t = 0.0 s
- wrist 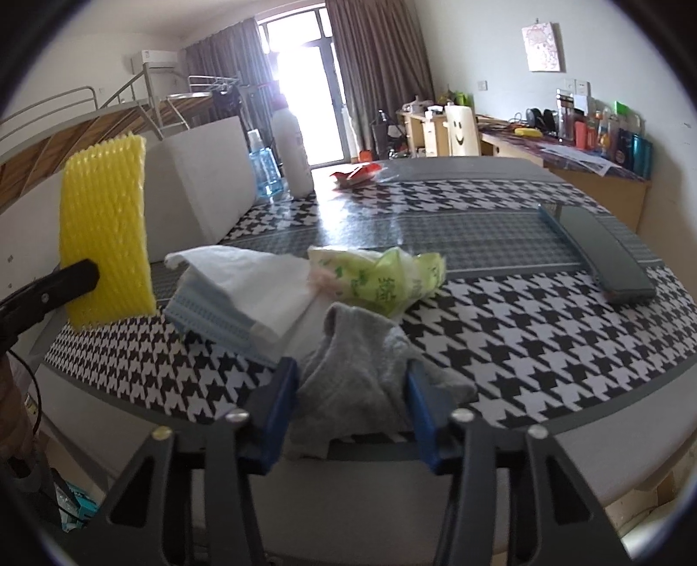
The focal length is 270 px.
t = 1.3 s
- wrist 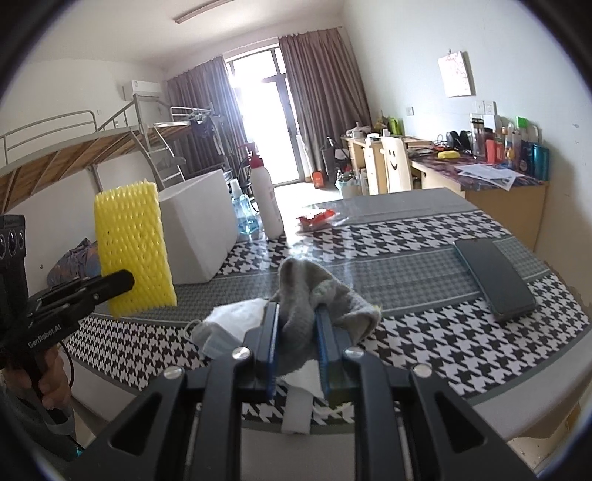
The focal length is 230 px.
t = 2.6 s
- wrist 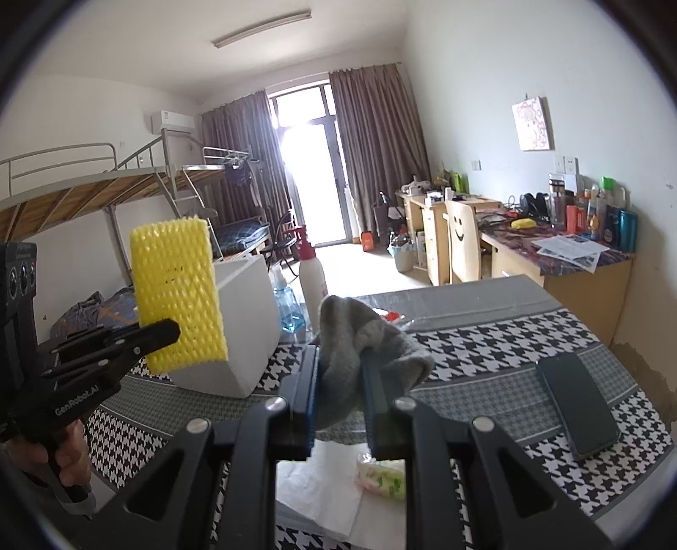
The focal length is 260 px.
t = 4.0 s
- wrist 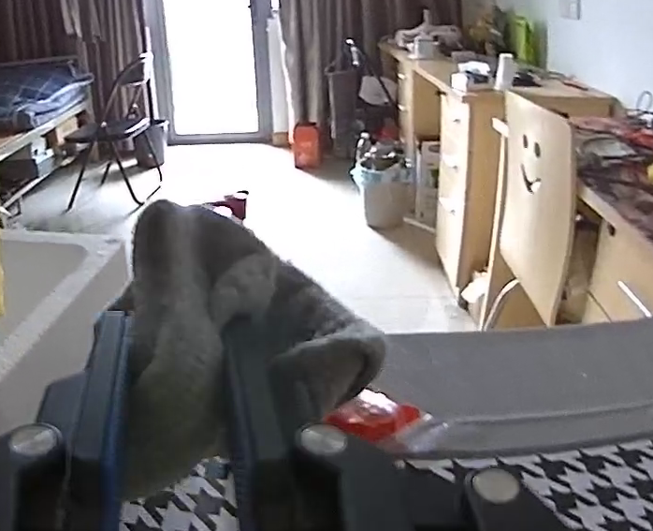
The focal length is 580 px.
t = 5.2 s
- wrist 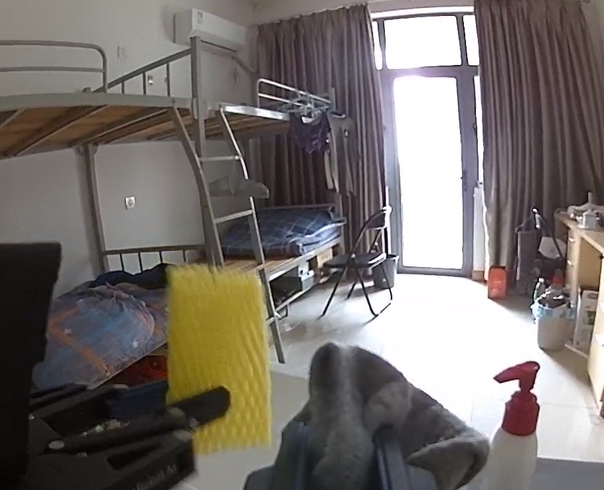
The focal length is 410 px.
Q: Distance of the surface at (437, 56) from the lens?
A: ~3.479 metres.
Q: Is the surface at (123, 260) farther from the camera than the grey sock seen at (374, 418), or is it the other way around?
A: The surface at (123, 260).
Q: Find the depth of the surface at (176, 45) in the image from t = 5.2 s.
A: ~3.094 metres.
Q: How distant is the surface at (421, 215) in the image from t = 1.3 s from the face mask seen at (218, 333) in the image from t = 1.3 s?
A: ~0.428 metres.
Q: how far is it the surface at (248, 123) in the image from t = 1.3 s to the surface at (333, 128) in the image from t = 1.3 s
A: ~1.489 metres.
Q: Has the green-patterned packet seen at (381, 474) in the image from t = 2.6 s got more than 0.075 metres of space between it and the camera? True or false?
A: True.
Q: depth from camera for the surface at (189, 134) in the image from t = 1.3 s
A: ~3.402 metres.
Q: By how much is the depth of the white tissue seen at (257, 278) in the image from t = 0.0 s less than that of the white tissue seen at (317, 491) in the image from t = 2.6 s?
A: 0.045 metres.
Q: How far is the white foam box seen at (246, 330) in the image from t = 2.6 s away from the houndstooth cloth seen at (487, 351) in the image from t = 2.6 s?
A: ~0.357 metres.
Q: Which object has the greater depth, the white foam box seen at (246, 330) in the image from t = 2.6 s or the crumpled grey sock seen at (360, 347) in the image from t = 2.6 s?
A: The white foam box.
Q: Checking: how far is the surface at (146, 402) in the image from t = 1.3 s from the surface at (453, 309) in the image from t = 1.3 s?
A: ~0.280 metres.
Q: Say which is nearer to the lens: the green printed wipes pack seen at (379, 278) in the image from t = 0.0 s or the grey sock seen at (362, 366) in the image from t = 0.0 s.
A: The grey sock.
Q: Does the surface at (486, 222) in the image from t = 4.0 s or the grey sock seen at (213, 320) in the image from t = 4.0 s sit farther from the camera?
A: The surface at (486, 222) in the image from t = 4.0 s.
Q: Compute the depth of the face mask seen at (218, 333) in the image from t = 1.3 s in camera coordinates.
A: ~0.182 metres.
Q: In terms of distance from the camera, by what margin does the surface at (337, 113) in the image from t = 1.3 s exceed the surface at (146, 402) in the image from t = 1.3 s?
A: ~3.141 metres.
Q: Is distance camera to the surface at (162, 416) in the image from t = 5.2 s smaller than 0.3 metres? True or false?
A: True.
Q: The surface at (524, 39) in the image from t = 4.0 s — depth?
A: ~2.329 metres.
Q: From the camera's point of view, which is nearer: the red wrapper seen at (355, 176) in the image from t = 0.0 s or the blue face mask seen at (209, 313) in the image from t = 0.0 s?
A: The blue face mask.
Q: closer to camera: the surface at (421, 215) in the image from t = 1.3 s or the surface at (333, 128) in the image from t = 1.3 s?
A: The surface at (421, 215) in the image from t = 1.3 s.
